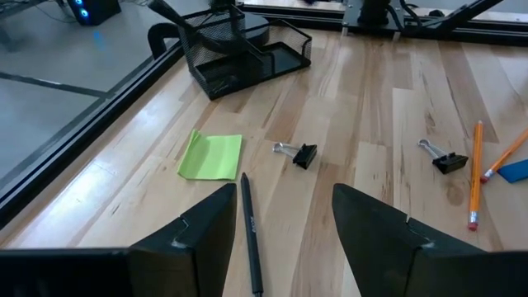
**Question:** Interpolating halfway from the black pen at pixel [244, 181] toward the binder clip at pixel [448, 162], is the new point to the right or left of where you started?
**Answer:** right

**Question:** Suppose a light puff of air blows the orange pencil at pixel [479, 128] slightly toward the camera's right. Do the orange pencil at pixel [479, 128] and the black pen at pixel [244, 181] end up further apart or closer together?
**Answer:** further apart

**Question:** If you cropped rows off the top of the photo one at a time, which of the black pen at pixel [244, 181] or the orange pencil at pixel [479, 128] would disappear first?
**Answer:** the orange pencil

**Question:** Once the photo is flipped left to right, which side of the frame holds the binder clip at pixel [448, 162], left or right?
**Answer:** left

